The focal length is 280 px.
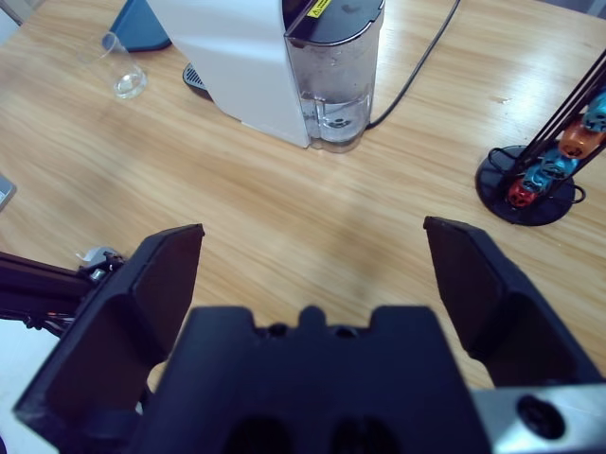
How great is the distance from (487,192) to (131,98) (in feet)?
2.004

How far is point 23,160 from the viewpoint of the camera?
50.9 cm

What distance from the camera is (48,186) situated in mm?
476

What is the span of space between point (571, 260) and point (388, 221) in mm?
209

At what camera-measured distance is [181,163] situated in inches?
17.60

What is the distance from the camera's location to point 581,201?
33.5 centimetres

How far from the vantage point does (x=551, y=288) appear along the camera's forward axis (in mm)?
311

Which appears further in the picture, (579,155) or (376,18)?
(376,18)

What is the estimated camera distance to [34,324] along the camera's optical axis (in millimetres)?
305

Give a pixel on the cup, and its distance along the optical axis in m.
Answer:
[118, 78], 0.480 m

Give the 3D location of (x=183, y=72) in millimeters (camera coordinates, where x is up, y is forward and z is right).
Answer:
(311, 517, -236)

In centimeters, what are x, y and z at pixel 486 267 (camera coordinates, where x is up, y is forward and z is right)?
(-0.7, 7.7, 4.8)

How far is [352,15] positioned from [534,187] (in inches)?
9.89

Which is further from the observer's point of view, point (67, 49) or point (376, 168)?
point (67, 49)

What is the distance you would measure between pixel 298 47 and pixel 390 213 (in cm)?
21.4

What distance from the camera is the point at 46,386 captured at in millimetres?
50

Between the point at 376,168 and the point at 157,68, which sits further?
the point at 157,68

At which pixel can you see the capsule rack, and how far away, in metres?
(535, 181), 0.283 metres

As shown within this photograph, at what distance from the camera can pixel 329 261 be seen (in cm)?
35.9
